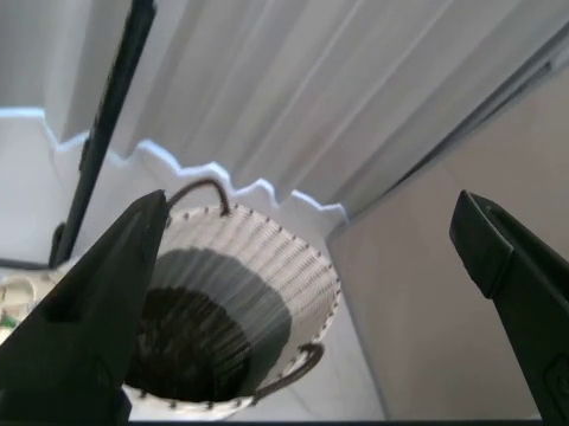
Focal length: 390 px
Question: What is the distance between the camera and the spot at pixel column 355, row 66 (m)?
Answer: 1.14 m.

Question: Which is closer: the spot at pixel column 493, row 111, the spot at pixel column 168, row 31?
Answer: The spot at pixel column 168, row 31.

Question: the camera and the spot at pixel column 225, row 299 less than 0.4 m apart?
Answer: No.

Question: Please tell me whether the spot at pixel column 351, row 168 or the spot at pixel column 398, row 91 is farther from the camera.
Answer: The spot at pixel column 351, row 168.

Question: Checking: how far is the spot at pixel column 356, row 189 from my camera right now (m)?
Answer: 1.62 m.

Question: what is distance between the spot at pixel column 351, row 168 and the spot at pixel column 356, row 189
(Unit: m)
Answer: 0.14 m.

